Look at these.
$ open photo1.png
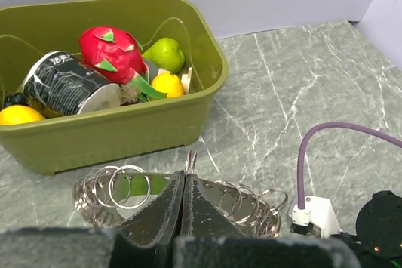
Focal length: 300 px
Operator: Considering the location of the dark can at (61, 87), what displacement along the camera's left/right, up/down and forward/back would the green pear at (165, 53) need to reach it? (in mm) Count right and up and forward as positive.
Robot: (-127, -104, -183)
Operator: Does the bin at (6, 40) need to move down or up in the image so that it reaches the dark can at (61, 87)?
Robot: down
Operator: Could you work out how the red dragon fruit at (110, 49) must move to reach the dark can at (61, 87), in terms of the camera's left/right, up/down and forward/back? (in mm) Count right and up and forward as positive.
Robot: (-50, -74, -65)
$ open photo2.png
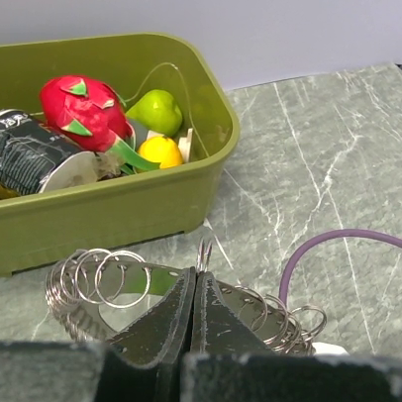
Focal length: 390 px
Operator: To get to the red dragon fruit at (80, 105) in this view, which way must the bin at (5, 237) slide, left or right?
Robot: right
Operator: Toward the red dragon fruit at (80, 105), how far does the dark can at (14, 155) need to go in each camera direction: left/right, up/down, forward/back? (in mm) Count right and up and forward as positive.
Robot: (47, 74, 66)
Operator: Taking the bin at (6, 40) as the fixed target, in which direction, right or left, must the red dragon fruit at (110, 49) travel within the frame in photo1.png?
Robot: left
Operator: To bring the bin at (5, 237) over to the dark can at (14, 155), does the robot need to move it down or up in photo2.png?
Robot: up
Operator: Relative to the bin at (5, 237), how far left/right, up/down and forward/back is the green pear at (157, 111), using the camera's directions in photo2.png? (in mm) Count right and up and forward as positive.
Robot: (142, 190, 169)
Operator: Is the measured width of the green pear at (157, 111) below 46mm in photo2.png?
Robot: no
